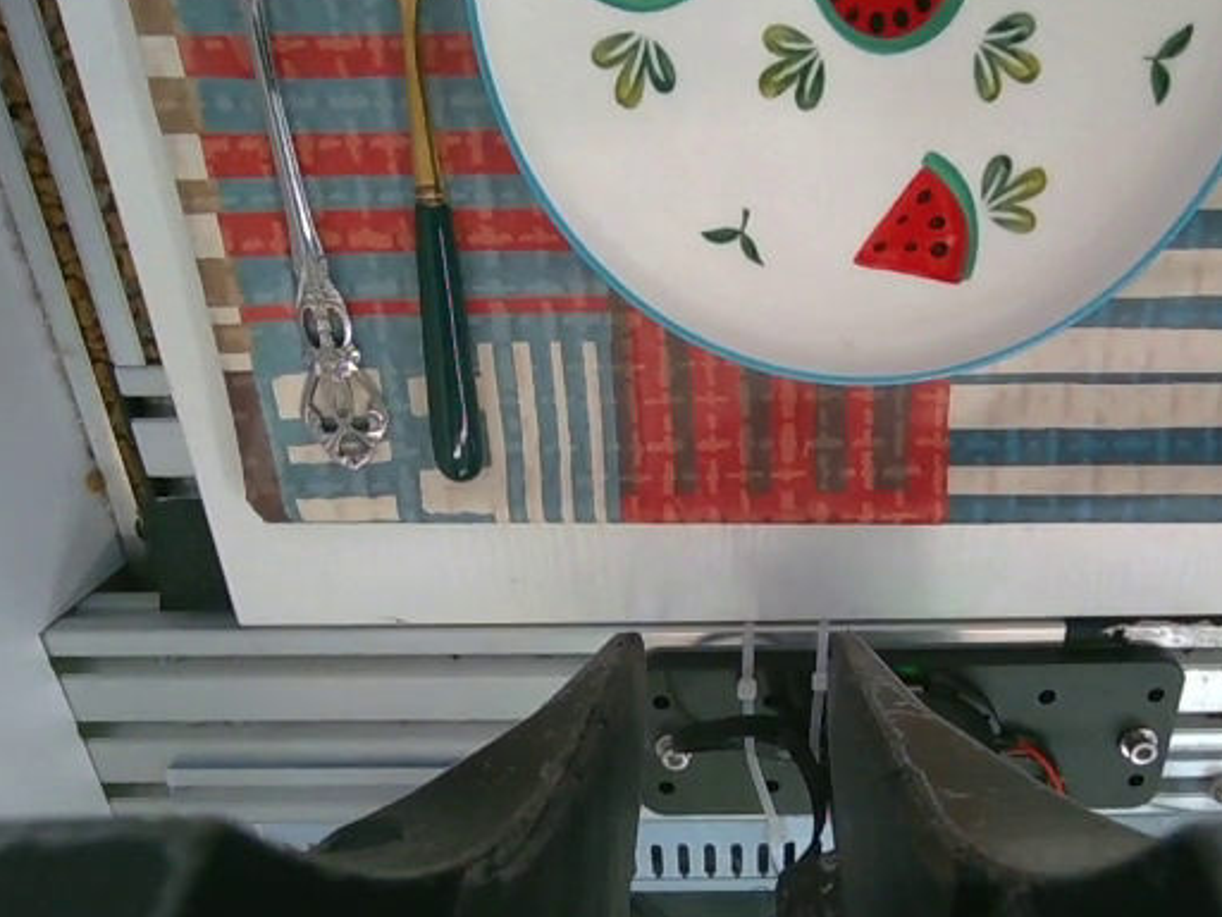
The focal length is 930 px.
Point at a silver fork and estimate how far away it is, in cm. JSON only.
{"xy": [344, 416], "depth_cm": 29.1}
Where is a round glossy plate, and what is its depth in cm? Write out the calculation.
Position in the image: (853, 173)
Endpoints: (526, 173), (1220, 173)
Apparent span = 1220 - 526 = 694 px
Actual span ≈ 18.5 cm
Depth = focal length · actual span / apparent span = 930 · 18.5 / 694 = 24.8 cm
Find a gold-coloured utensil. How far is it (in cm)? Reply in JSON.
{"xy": [457, 423], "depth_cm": 28.6}
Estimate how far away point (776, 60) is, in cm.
24.6
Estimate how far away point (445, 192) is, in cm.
26.3
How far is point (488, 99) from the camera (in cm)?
25.5
